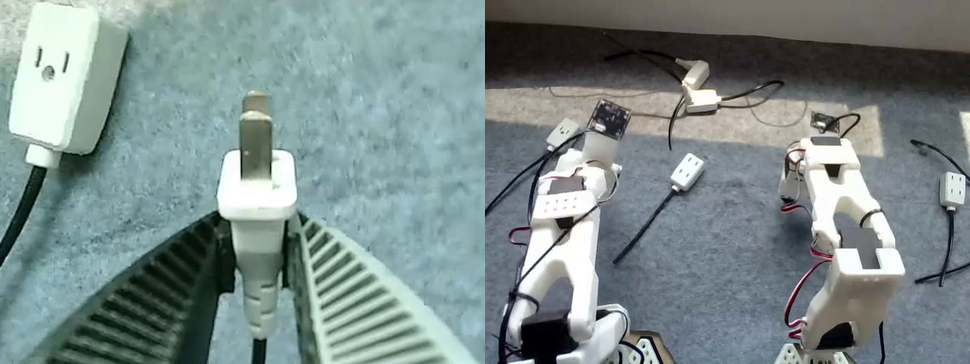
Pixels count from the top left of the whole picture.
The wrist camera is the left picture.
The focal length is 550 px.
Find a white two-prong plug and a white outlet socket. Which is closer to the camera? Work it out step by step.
White two-prong plug: at (257, 196), depth ≈ 11.1 cm
White outlet socket: at (67, 77), depth ≈ 19.0 cm
Compare the depths: 11.1 < 19.0
Closer to the camera: white two-prong plug
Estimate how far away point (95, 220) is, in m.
0.201
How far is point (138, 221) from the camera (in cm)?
19.5
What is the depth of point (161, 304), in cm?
9.6
